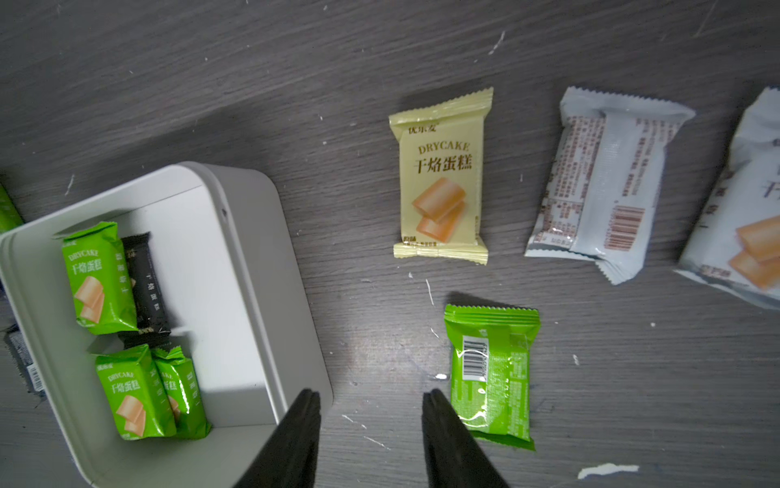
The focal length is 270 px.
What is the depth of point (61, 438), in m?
0.31
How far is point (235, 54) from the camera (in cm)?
18.3
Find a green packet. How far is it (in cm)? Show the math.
Position in the image: (491, 334)
Edge pixels: (487, 439), (492, 307)
Size in pixels = √((492 − 487)² + (439 − 307)²) = 132 px
Physical size ≈ 7.9 cm
Depth = focal length × physical size ÷ size in pixels = 270 × 7.9 ÷ 132 = 16.2 cm
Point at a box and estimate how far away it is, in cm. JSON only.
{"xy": [234, 321], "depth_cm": 21.7}
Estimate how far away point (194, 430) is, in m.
0.23
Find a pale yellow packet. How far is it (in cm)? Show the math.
Position in the image: (437, 133)
Edge pixels: (400, 173), (482, 175)
Size in pixels = √((482 − 400)² + (175 − 173)²) = 82 px
Physical size ≈ 4.5 cm
Depth = focal length × physical size ÷ size in pixels = 270 × 4.5 ÷ 82 = 14.8 cm
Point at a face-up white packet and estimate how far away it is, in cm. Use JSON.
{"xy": [594, 222], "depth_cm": 13.9}
